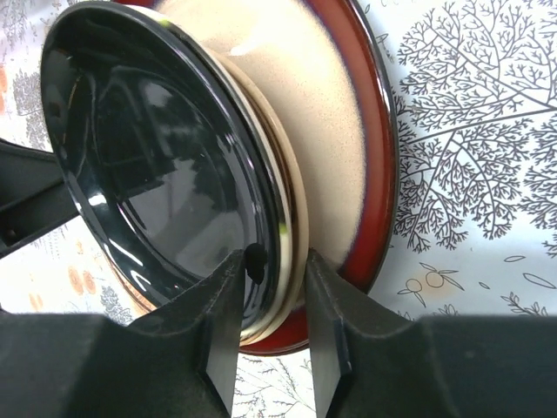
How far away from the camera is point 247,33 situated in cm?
15.2

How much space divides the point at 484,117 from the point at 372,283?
76 millimetres

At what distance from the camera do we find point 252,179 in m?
0.121

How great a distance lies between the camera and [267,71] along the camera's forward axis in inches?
5.97

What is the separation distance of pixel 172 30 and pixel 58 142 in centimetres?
10.9

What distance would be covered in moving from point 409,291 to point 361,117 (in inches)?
2.86

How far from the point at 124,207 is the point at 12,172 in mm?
67

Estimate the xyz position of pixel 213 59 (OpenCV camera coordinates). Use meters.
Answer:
(-0.023, -0.054, 0.120)

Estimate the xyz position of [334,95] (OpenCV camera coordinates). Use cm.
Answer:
(2.2, -4.5, 13.2)

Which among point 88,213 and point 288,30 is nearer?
point 288,30

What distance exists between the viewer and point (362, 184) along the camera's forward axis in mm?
132

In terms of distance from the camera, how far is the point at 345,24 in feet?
0.404

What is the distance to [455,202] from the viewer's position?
121 millimetres

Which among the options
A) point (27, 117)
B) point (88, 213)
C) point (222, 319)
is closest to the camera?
point (222, 319)

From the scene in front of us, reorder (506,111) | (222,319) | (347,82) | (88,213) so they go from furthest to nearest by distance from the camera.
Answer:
(88,213)
(347,82)
(506,111)
(222,319)

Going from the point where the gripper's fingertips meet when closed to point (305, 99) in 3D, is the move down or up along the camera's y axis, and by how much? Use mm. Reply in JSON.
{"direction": "up", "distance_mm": 66}

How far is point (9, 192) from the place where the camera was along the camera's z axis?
0.197 metres

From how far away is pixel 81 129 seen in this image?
18.2 cm

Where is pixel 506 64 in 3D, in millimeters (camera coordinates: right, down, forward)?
(70, -45, 103)

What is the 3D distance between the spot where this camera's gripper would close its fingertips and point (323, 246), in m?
0.021

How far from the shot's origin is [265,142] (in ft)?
0.402

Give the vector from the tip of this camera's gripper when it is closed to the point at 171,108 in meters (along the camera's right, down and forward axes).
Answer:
(-0.048, -0.067, 0.007)

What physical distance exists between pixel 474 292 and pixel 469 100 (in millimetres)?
68

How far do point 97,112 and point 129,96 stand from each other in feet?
0.083

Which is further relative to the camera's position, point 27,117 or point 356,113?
point 27,117

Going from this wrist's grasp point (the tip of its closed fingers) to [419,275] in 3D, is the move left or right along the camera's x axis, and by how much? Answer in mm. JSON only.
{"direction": "right", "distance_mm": 57}
